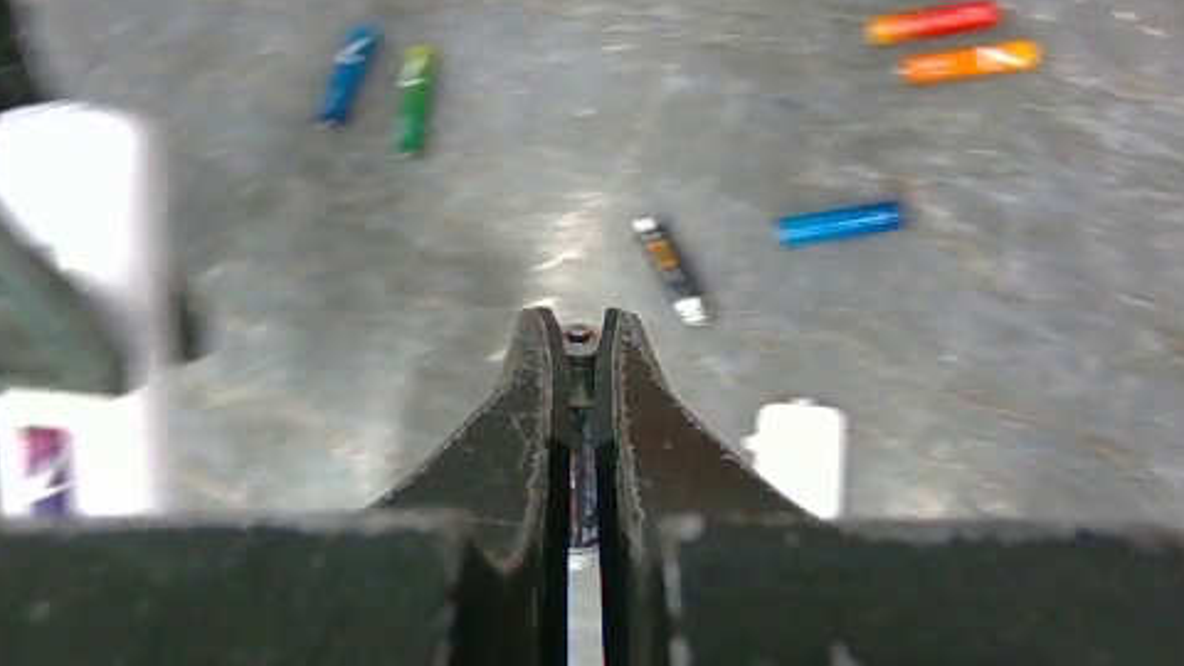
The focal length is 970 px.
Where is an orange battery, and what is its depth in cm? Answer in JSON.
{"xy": [1022, 53], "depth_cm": 32.4}
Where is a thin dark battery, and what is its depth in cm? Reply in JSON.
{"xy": [659, 247], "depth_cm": 34.2}
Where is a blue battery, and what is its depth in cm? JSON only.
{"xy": [867, 218], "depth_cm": 32.7}
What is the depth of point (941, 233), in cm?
33.0
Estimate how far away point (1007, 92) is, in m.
0.333
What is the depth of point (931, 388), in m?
0.323
